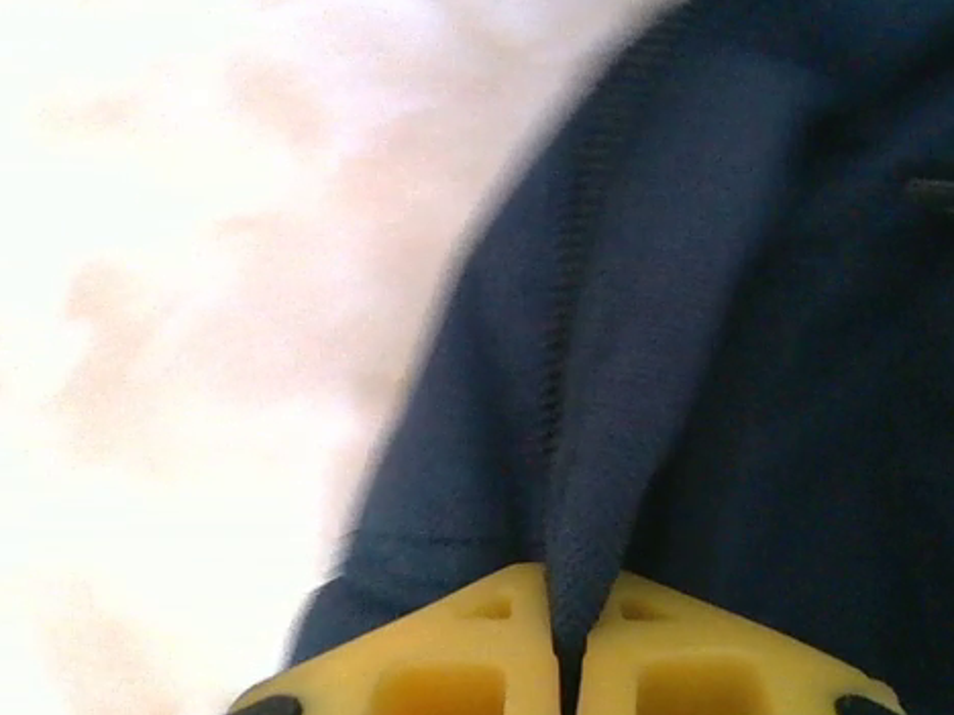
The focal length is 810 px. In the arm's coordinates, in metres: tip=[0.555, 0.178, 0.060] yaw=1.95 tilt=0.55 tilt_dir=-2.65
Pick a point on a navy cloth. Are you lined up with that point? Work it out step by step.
Navy cloth: pixel (918, 424)
Going straight down, the gripper lands at: (571, 541)
Error right in the picture ~ 0.062 m
Error up in the picture ~ 0.020 m
Picture right, in the arm's axes = (cos(yaw), sin(yaw)) = (cos(1.95), sin(1.95)) = (-0.370, 0.929)
Picture up, in the arm's axes = (-sin(yaw), cos(yaw)) = (-0.929, -0.370)
Move = error right * picture right + error up * picture up = 0.062 * (-0.370, 0.929) + 0.020 * (-0.929, -0.370) = (-0.042, 0.050) m
New position = tip + move = (0.555, 0.178) + (-0.042, 0.050) = (0.513, 0.228) m
Length of the move = sqrt((-0.042)**2 + 0.050**2) = 0.065 m
Lined up (within 0.02 m)? 0.065 >= 0.02, so no
